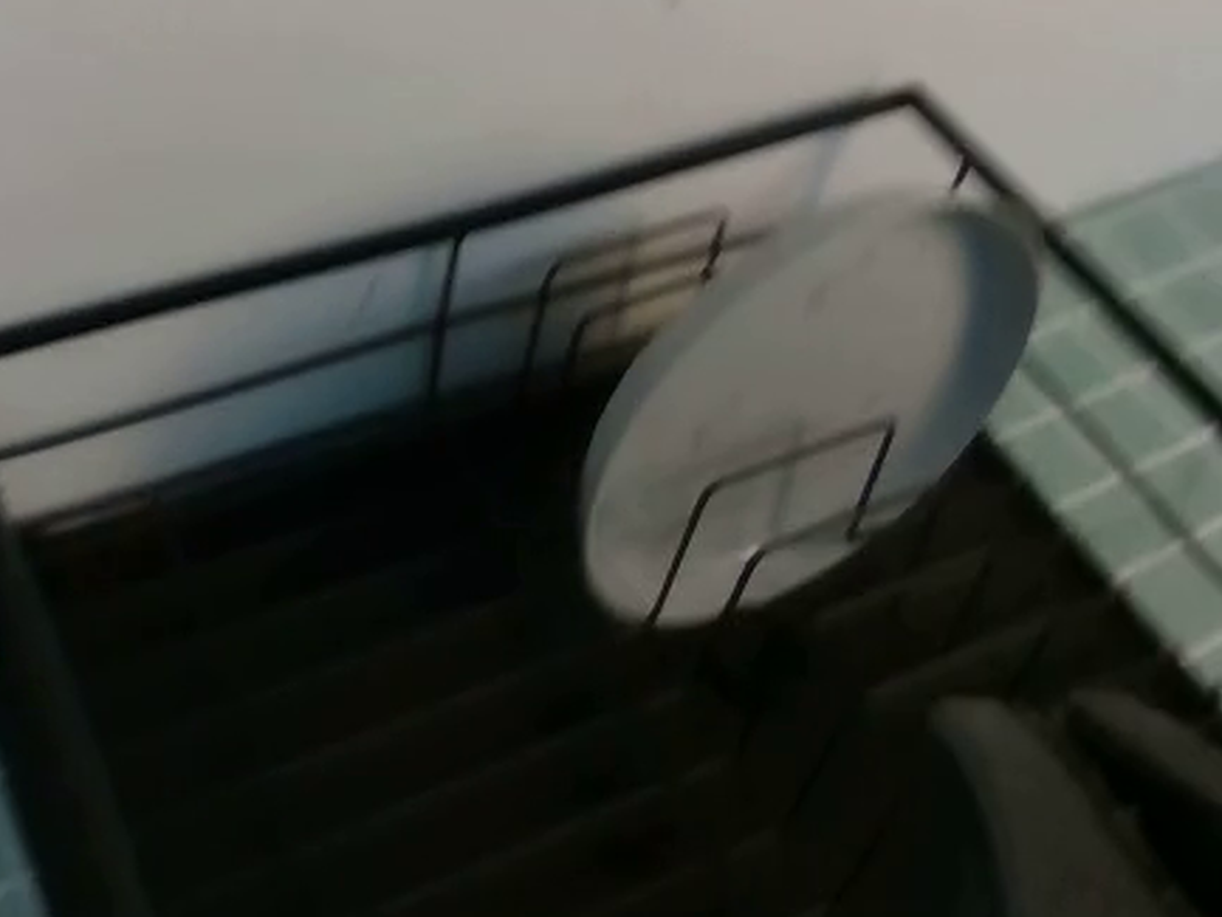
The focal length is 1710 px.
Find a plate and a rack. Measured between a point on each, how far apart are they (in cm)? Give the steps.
Plate: pixel (817, 399), depth ≈ 59.8 cm
Rack: pixel (337, 735), depth ≈ 61.7 cm
Difference across the image ≈ 20.7 cm
Depth difference = 61.7 - 59.8 = 1.9 cm
Total distance = √(difference across the image² + depth difference²) = √(20.7² + 1.9²) = 20.8 cm
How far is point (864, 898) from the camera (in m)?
0.588
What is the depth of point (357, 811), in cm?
59.5
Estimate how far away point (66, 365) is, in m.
0.591
